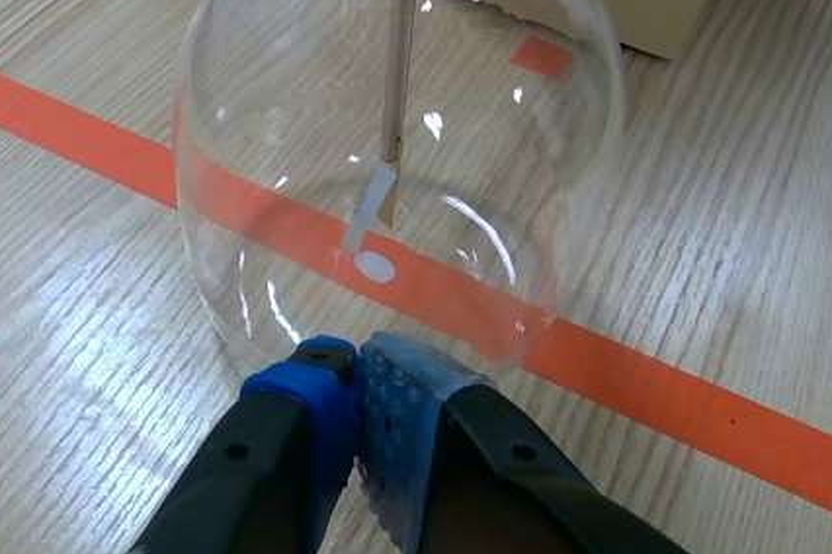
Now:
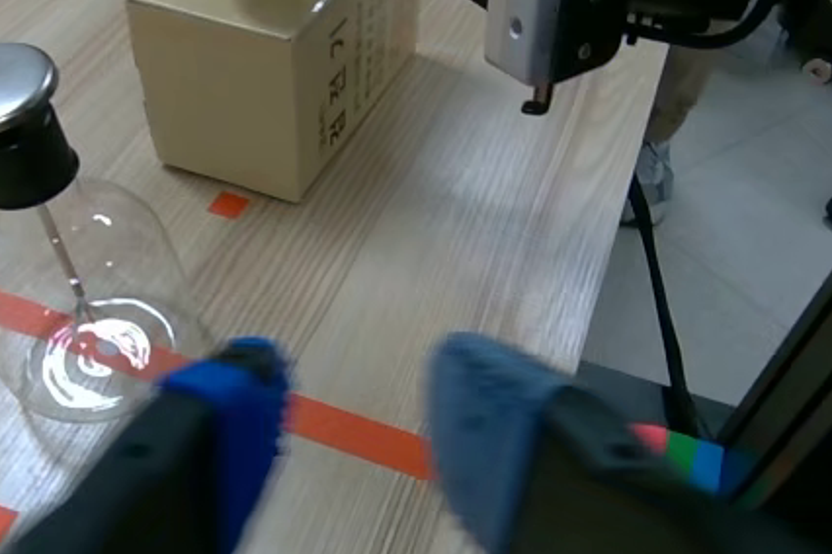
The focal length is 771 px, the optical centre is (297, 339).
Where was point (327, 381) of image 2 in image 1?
[798, 385]
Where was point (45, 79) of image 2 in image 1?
out of view
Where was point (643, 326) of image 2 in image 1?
hidden
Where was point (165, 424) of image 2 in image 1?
on the gripper
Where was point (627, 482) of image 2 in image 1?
on the gripper
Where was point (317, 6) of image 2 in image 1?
out of view
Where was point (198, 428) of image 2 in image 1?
on the gripper
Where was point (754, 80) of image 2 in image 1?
out of view
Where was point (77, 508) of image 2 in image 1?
on the gripper
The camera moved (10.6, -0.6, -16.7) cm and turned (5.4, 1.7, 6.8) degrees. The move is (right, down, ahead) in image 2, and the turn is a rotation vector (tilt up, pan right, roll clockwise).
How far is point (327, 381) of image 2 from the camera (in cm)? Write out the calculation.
Match in image 1: (798, 385)
Lens distortion: small
Without the rotation = (798, 385) rotated by (-5.4, -1.7, -6.8) degrees = (775, 399)
Parallax in x = 775 - 327 = 448 px
Pixels from centre = 775 - 297 = 478 px
Depth = (focal length * move right - pixels from centre * move ahead) / parallax = (771 * 10.6 - 478 * (-16.7)) / 448 = (8172.6 - (-7982.6)) / 448 = 16155.2 / 448 = 36.1 cm
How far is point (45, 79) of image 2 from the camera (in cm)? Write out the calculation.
Match in image 1: out of view, so can't triangulate
Depth by eye: about 25.5 cm
